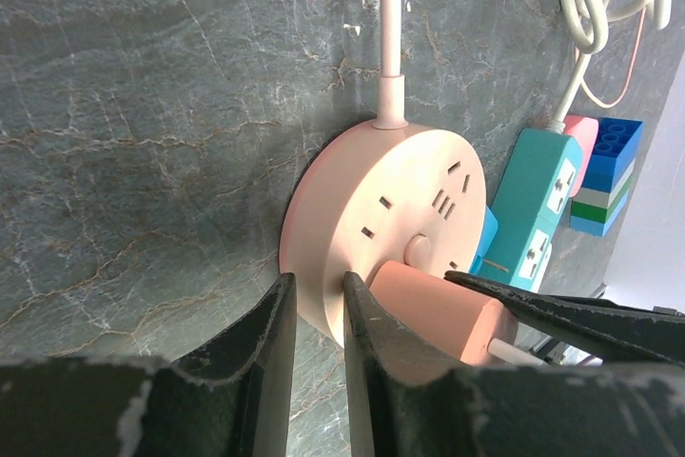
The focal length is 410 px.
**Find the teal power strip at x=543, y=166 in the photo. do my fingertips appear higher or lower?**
The fingertips are lower in the photo.

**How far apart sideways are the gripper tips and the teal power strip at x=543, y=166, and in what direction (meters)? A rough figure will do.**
About 0.15 meters right, I think.

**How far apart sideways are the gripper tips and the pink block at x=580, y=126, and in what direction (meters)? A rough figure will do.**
About 0.20 meters right, I think.

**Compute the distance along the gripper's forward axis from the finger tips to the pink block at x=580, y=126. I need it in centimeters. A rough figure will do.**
18 centimeters.

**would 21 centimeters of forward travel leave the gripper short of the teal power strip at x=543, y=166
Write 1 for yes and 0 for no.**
0

